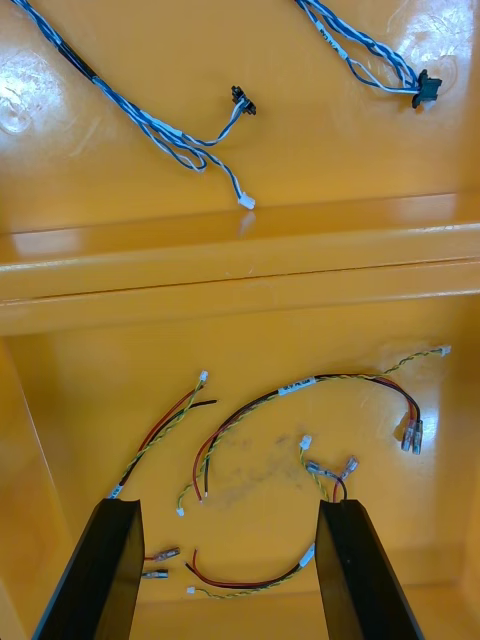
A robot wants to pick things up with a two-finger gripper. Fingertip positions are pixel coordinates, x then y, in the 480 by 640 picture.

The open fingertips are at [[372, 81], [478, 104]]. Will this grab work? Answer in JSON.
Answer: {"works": false, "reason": "slips"}

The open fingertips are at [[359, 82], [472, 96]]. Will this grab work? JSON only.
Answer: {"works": false, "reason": "slips"}

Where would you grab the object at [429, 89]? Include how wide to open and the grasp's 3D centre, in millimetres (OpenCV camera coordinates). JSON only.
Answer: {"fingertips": [[405, 119], [430, 59]], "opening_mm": 26, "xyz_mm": [88, -109, 185]}

